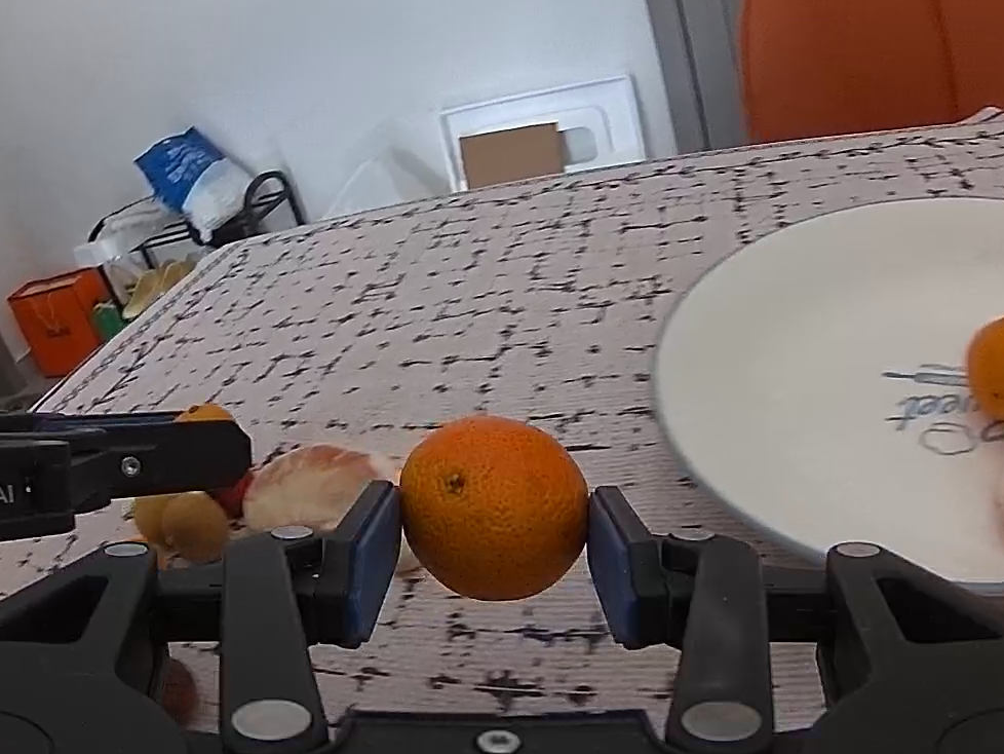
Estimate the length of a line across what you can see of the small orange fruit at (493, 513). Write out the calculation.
True size ~ 3.4 cm
Edges: (493, 416), (493, 600)
Apparent size = 600 - 416 = 184 px
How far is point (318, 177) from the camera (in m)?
1.977
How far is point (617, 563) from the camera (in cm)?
10.5
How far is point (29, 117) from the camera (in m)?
2.070
